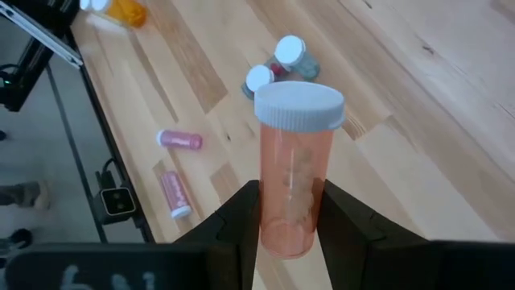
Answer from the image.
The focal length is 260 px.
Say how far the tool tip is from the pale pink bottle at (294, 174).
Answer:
30 mm
